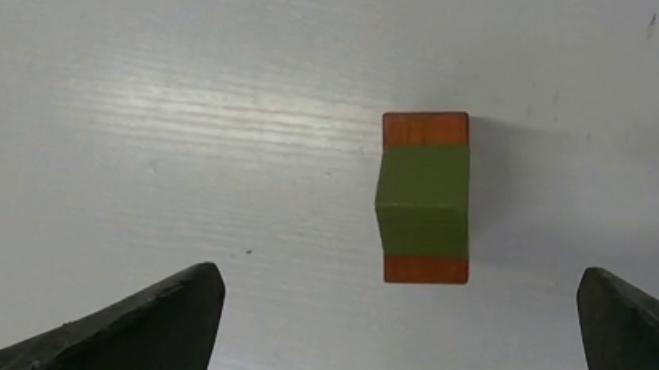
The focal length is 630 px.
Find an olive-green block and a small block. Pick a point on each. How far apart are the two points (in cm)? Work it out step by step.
Olive-green block: pixel (423, 196), depth: about 20.4 cm
Small block: pixel (441, 270), depth: about 21.9 cm
Difference in the image plane: about 2.6 cm
Depth difference = 21.9 - 20.4 = 1.5 cm
Straight-line distance = sqrt(difference in the image plane^2 + depth difference^2) = sqrt(2.6^2 + 1.5^2) = 3.0 cm
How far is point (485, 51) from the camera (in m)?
0.285
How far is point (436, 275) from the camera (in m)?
0.220
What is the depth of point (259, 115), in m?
0.297
